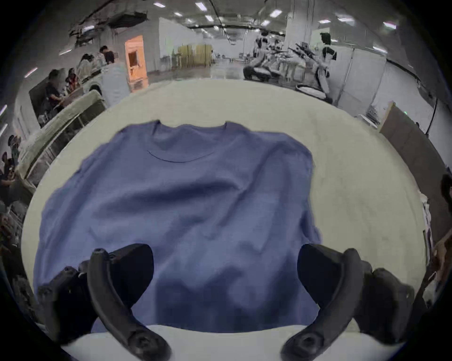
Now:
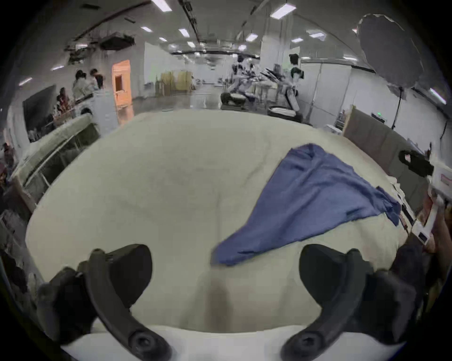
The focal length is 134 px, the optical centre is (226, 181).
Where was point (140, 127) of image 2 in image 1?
[141, 100]
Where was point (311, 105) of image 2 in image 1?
[341, 90]
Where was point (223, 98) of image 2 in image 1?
[246, 72]
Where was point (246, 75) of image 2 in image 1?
[271, 49]
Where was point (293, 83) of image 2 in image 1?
[325, 64]
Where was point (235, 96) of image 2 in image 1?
[259, 70]
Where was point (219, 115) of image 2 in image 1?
[247, 85]
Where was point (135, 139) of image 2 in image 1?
[130, 115]
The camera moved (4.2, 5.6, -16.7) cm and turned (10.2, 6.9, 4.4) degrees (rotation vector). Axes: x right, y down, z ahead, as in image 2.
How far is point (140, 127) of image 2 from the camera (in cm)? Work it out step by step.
Same point in image 1: (141, 100)
Lens distortion: too large to triangulate
Depth by eye ~ 57.9 cm
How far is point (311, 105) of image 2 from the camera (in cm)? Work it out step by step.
Same point in image 1: (341, 90)
Lens distortion: too large to triangulate
Depth by eye ~ 264.3 cm
